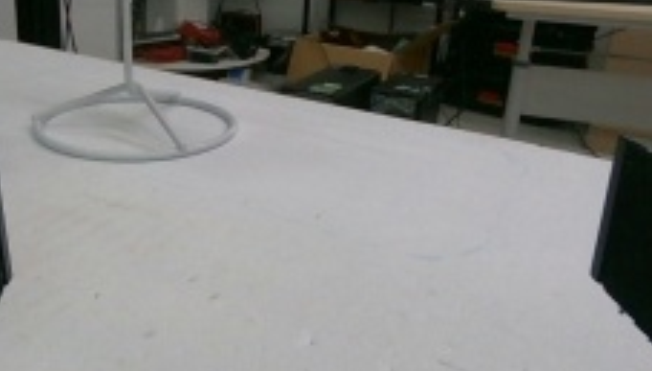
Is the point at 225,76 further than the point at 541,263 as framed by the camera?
Yes

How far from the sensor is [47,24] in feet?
4.626

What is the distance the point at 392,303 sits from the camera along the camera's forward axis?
0.251m

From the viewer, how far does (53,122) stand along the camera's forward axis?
0.415 meters

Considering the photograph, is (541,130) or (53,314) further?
(541,130)

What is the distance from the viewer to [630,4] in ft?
4.704

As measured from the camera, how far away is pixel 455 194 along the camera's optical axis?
357 millimetres

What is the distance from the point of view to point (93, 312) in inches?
8.76

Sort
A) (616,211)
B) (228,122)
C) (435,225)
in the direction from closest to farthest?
(616,211)
(435,225)
(228,122)

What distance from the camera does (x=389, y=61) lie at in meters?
2.553

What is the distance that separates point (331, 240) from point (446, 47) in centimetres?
273.7

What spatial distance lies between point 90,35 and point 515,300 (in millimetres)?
2179

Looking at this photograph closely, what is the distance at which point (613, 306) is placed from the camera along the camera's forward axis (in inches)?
10.46

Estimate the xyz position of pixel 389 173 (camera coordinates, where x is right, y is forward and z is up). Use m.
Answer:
(0.035, 0.376, 0.007)

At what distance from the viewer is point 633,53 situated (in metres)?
2.382

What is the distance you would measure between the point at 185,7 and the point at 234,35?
0.296 meters

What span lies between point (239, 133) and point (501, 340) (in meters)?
0.240

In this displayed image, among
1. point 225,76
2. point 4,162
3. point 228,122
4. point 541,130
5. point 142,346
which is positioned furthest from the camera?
point 225,76

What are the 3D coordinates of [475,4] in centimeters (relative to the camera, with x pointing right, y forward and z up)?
(62.9, 274.3, 78.0)

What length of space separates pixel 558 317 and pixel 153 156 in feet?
0.752

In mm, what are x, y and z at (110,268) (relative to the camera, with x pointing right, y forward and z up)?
(-89, 250, -34)

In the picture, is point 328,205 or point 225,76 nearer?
point 328,205

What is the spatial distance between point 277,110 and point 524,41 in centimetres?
144.0
